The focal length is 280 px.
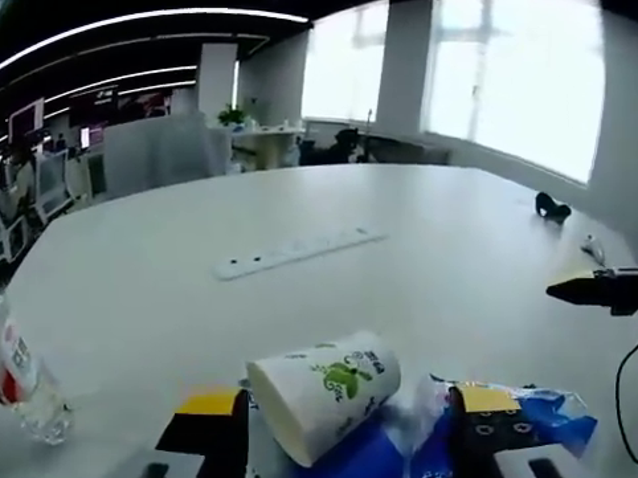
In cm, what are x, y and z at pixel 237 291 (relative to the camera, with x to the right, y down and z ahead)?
(-9.7, 6.0, 31.8)

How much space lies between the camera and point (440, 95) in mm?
2342

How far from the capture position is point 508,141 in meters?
1.880

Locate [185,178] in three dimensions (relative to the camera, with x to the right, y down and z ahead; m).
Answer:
(-0.523, -0.250, 1.002)

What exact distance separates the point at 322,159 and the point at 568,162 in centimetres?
214.1

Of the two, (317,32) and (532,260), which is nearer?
(532,260)

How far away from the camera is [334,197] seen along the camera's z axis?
67.0cm

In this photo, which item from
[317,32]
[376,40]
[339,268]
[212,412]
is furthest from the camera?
[317,32]

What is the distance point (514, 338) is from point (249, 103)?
6.367 m

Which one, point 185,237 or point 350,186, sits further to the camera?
point 350,186

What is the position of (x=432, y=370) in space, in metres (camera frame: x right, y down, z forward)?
(0.102, 0.117, 0.219)

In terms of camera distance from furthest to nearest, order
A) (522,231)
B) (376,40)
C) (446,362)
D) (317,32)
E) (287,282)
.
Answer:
(317,32) > (376,40) > (522,231) > (287,282) > (446,362)

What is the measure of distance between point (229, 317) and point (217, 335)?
0.096ft

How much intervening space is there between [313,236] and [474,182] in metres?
1.023

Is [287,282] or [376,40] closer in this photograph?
[287,282]

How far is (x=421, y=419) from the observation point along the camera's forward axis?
135 millimetres

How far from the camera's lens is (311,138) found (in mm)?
2711

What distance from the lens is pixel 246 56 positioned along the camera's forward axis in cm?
515.4

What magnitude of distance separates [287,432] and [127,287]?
0.305m

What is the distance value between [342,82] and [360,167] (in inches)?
115.86

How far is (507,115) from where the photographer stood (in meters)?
1.829

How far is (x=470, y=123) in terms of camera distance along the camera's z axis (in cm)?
215.0

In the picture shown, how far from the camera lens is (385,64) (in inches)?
106.18
